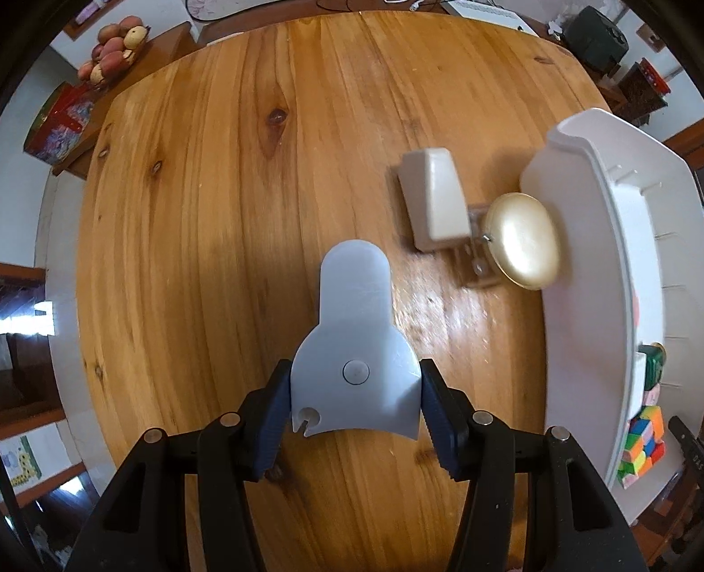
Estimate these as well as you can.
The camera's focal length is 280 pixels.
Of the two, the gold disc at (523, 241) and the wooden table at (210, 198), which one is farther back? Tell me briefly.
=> The wooden table is the farther one.
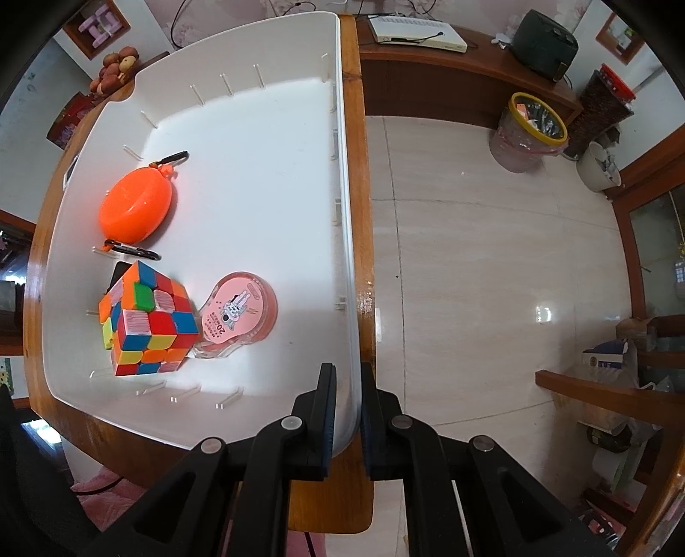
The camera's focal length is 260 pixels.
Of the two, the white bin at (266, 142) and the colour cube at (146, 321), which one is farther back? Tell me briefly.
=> The white bin is the farther one.
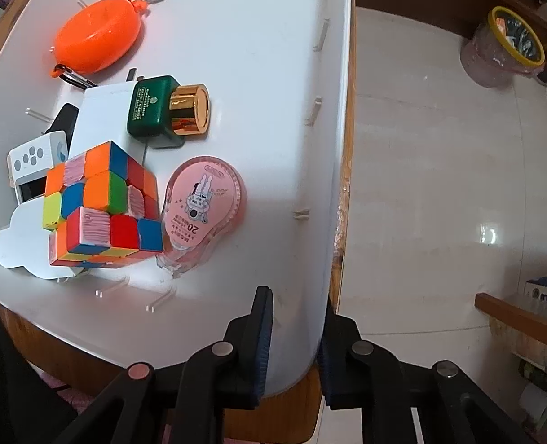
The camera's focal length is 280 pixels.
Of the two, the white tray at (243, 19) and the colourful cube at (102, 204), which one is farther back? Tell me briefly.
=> The white tray is the farther one.
